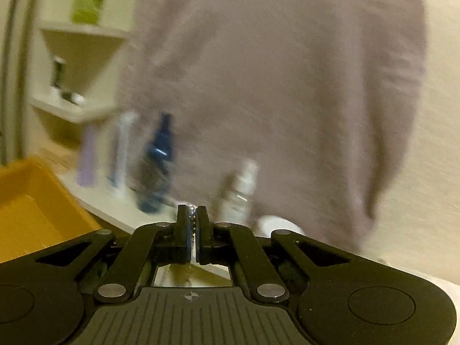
<question>The blue bottle at <156, 164> should sit in the middle of the final image. Adding canvas is not allowed, only trimming: which side, right or left?</question>
<answer>right</answer>
<question>Gust hitting the purple tube on its outward-facing side: would it move right or left in the photo?</question>
<answer>right</answer>
<question>Which half of the frame is the better place to drop a tool that must not touch the purple tube, left or right?</question>
<answer>right</answer>
